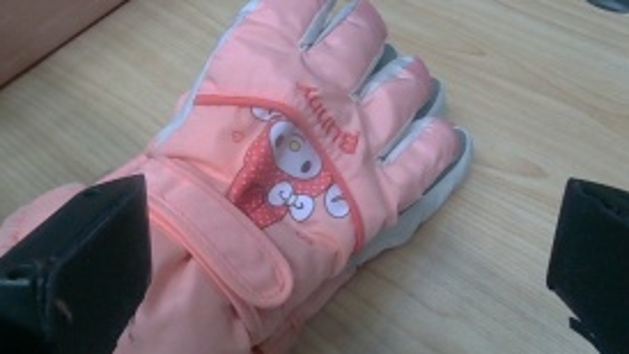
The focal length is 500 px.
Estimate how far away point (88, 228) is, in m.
0.074
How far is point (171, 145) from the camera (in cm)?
18.3
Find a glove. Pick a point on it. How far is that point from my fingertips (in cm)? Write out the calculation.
Where the fingertips would meet: pixel (339, 210), depth ≈ 11.2 cm
Glove: pixel (306, 159), depth ≈ 18.9 cm
Forward = object depth − fingertip depth = 18.9 − 11.2 = 7.7 cm
Right of the fingertips ≈ -0.6 cm
Down from the fingertips ≈ -1.5 cm
Straight-line distance = √(forward² + right² + down²) = √(7.7² + (-0.6)² + (-1.5)²) = 7.9 cm
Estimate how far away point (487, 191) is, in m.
0.254
